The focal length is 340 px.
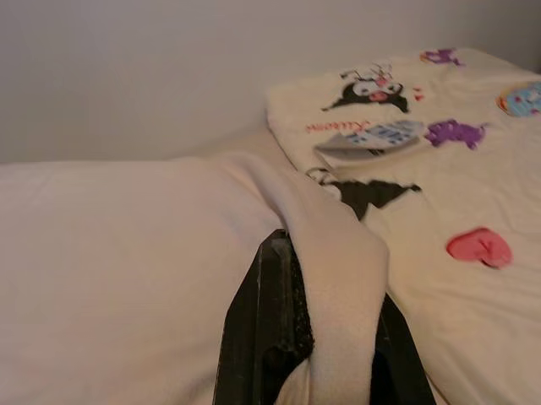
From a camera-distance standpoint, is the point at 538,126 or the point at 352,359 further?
the point at 538,126

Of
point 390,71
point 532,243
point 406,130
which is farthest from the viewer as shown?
point 390,71

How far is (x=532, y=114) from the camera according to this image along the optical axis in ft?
2.21

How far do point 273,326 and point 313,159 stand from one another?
688 millimetres

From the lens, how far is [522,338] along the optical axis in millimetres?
357

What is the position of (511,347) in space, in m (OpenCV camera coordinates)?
(0.252, 0.156, 0.355)

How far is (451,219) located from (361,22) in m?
0.66

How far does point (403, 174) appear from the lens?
0.61 m

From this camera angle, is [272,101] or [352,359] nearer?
[352,359]

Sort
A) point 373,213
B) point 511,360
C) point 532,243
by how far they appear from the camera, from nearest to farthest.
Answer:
point 511,360 < point 532,243 < point 373,213

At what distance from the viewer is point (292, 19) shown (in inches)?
34.33

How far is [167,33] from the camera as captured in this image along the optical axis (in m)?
0.81

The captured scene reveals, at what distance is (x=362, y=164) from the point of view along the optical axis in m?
0.66

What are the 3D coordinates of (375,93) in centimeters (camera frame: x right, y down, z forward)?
(26.8, -26.9, 87.1)

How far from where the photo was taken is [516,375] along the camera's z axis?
13.30 inches

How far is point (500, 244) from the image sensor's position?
453mm

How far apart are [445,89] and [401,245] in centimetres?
51.6

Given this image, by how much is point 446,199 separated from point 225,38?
2.107ft

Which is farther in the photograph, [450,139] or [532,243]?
[450,139]

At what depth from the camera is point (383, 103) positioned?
83.1 centimetres

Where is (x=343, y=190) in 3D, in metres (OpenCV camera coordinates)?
(0.133, -0.014, 0.625)

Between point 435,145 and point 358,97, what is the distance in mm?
282

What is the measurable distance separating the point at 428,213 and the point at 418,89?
17.60 inches
